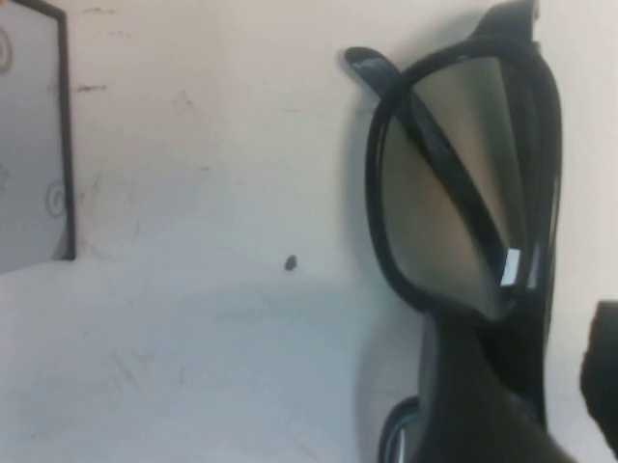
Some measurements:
**Question:** Along the viewing direction, how far away is pixel (76, 61)?
(A) 0.741 m
(B) 0.163 m
(C) 1.579 m
(D) 0.348 m
**Answer:** B

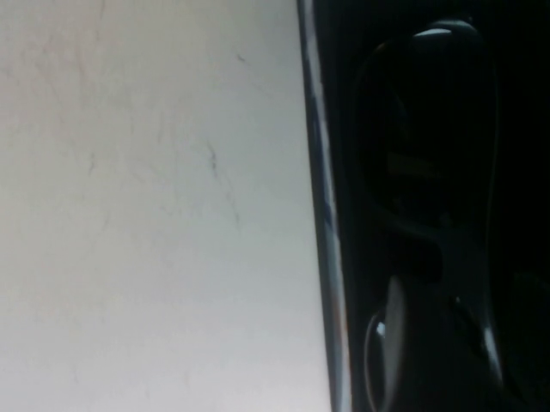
**Question:** Along the viewing direction, how far away is pixel (39, 169)?
(A) 0.122 m
(B) 0.057 m
(C) 0.083 m
(D) 0.180 m
**Answer:** D

